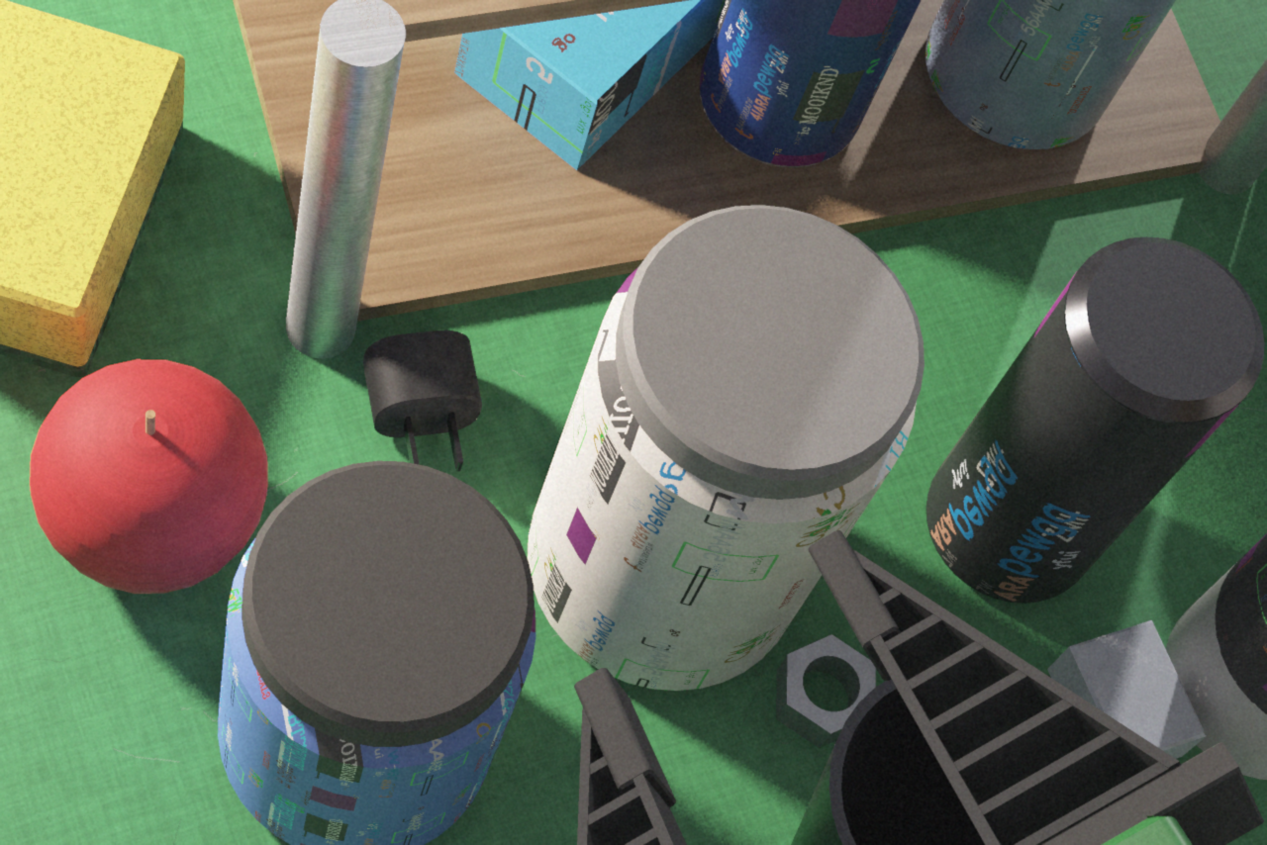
**The can seen at <1094, 418> is how far from the camera?**
63 centimeters.

**is the camera less than 40 centimeters away from the surface at <37, 400>**
No.

**Tell me whether the jar seen at <373, 656> is closer to the camera than the surface at <438, 72>.**
Yes.

**Give the depth of the block seen at <1132, 686> relative to the camera.**
71 centimeters.

